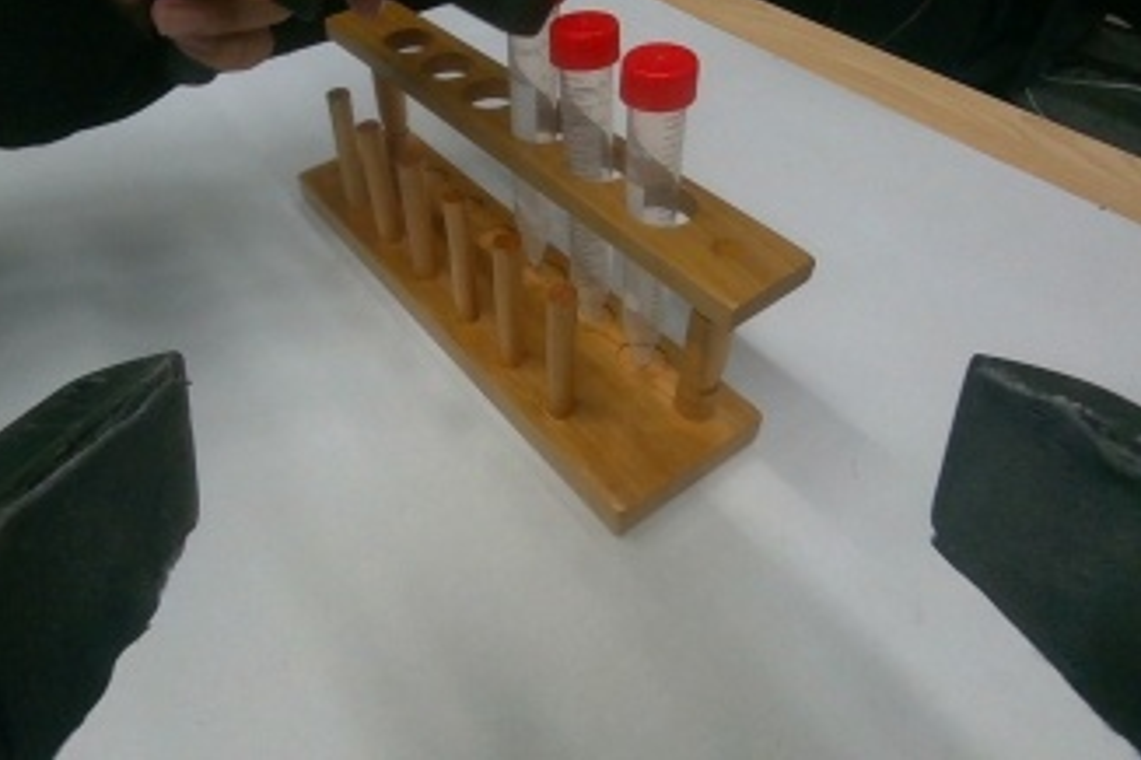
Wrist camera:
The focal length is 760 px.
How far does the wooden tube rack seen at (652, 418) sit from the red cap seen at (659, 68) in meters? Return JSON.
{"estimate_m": 0.120}
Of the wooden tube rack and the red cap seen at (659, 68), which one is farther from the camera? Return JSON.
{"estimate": "wooden tube rack"}
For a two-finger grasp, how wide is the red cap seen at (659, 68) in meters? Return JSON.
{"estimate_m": 0.019}
